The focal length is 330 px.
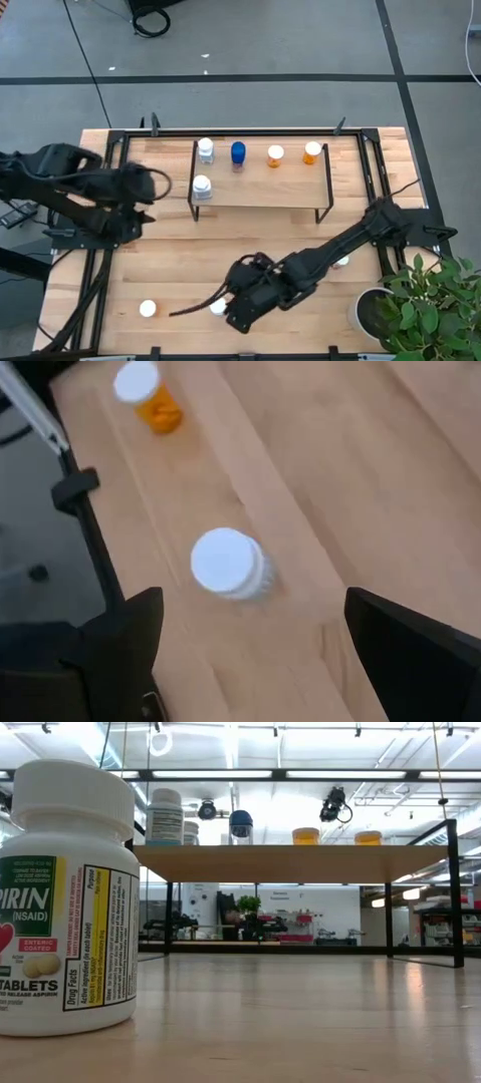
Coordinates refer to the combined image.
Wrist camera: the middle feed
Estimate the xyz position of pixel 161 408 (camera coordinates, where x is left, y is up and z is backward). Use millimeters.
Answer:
(80, 135, -328)

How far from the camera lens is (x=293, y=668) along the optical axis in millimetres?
278

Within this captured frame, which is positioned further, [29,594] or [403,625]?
[29,594]

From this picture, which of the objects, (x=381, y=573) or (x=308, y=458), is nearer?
(x=381, y=573)

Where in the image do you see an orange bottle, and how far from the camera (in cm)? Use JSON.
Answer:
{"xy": [149, 397], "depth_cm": 29.8}

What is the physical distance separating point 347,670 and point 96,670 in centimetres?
25.1

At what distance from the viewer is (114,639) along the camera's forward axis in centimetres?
6.9

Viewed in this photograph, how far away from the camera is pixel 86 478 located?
1.182 ft

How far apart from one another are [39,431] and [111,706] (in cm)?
40.1

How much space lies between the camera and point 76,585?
1.265 metres

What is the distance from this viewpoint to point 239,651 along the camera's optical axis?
0.953 ft

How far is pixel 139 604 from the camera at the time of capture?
88 mm

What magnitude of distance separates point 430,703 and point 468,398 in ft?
1.043

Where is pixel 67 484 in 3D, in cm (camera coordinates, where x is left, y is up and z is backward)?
(19.7, 6.4, -36.1)

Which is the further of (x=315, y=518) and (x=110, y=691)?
(x=315, y=518)

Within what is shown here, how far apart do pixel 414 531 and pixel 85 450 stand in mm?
359

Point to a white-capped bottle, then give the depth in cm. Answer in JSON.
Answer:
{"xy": [229, 564], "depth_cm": 21.2}

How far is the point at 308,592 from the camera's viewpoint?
0.948 ft

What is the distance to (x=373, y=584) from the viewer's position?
0.915ft
